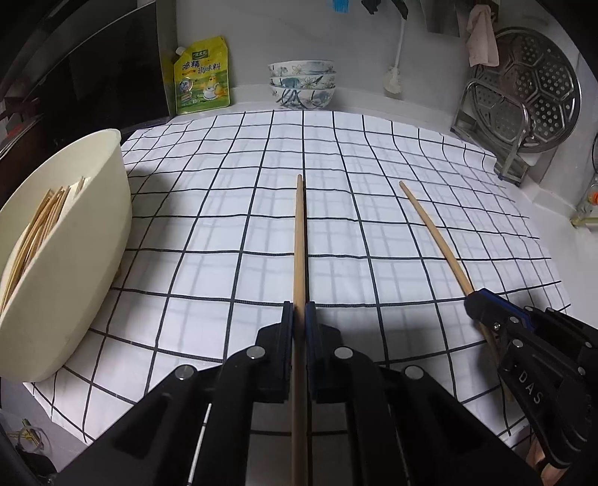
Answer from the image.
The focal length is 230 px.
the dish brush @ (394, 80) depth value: 36.0 centimeters.
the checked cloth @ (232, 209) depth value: 19.1 centimeters.
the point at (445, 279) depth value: 15.5 centimeters.
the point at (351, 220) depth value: 19.0 centimeters.
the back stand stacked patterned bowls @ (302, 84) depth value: 29.1 centimeters.
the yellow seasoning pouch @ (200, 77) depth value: 35.0 centimeters.
